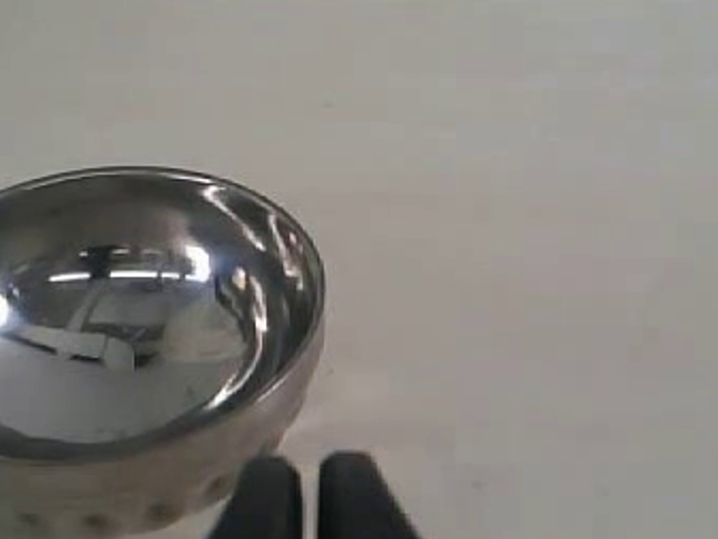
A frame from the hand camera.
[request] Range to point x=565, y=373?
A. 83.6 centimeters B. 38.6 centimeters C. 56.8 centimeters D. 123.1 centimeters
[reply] B. 38.6 centimeters
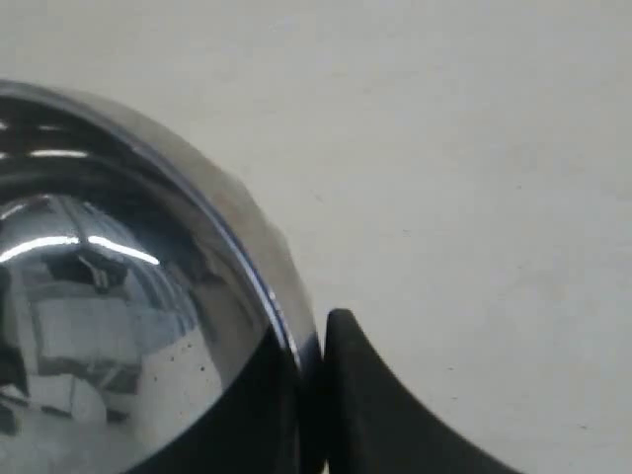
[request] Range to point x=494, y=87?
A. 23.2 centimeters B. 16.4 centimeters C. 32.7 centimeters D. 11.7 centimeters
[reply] A. 23.2 centimeters
